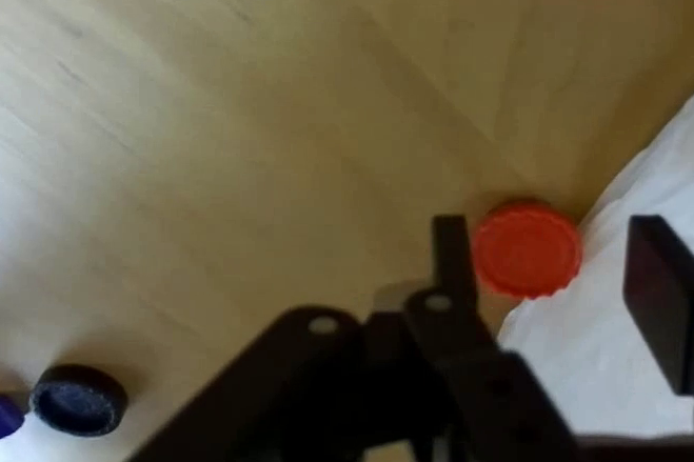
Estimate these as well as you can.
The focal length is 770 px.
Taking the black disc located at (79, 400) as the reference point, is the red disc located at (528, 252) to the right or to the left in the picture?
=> right
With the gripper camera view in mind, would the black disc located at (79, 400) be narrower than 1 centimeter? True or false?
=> false
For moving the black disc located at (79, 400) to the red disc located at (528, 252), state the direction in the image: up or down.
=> up
